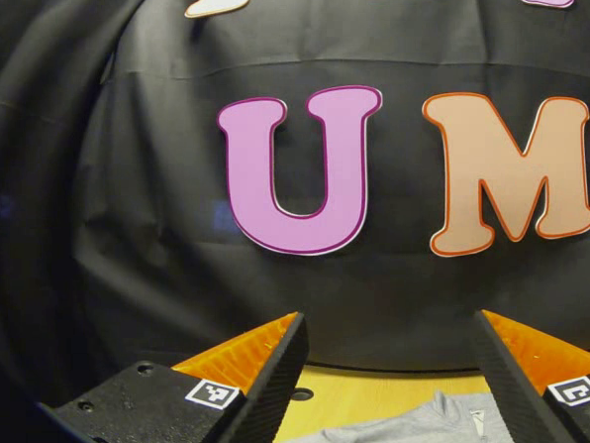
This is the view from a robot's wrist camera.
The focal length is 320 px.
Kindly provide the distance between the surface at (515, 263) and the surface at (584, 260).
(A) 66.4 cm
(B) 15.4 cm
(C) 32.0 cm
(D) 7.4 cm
(B) 15.4 cm
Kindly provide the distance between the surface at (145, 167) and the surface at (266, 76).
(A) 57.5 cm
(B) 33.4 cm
(B) 33.4 cm
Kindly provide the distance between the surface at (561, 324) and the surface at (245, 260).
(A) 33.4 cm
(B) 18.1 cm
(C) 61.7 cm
(C) 61.7 cm
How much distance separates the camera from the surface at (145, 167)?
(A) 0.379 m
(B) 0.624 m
(B) 0.624 m
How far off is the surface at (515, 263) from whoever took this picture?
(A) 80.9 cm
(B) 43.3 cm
(B) 43.3 cm
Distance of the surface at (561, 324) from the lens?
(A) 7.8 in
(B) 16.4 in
(B) 16.4 in
